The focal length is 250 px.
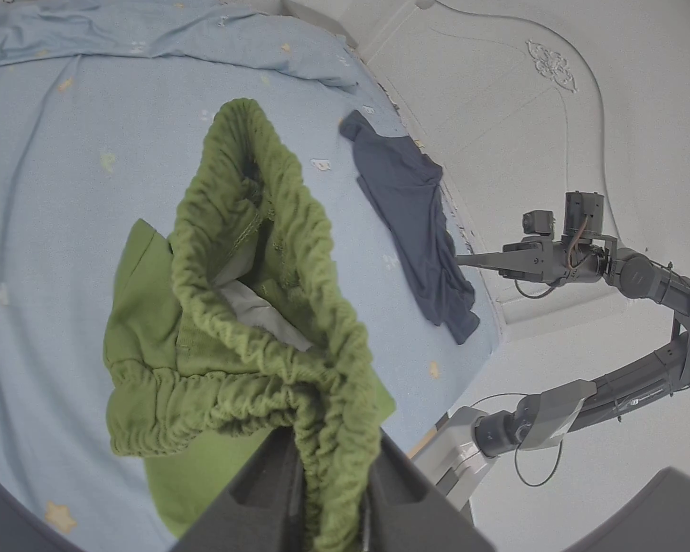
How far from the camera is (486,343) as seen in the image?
0.65 metres

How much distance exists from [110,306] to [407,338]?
0.46m

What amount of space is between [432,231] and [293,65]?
0.59 meters

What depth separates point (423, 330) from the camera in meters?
0.49

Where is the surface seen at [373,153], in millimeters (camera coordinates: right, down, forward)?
(77, -317, 599)

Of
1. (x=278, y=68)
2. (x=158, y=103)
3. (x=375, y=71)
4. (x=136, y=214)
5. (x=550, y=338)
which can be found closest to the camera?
(x=136, y=214)

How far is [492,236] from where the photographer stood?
0.75m

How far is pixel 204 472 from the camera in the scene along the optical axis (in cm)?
18.9

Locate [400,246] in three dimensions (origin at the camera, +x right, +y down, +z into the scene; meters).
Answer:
(0.121, -0.064, 0.527)

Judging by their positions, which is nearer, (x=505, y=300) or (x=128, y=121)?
(x=128, y=121)

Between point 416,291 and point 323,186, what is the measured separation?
0.28 m

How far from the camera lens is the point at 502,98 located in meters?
0.63

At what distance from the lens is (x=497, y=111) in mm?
651

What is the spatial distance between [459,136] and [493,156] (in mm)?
148

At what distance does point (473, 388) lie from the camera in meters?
0.55

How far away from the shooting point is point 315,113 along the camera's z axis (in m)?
0.55

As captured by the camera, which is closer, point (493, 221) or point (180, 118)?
point (180, 118)

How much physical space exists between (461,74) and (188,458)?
3.960 feet

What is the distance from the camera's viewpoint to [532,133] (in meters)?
0.59

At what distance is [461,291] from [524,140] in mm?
530

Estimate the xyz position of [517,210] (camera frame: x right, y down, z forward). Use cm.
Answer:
(54.5, -20.7, 67.9)

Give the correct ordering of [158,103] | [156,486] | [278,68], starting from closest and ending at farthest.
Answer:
[156,486] → [158,103] → [278,68]

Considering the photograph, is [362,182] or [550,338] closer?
[362,182]
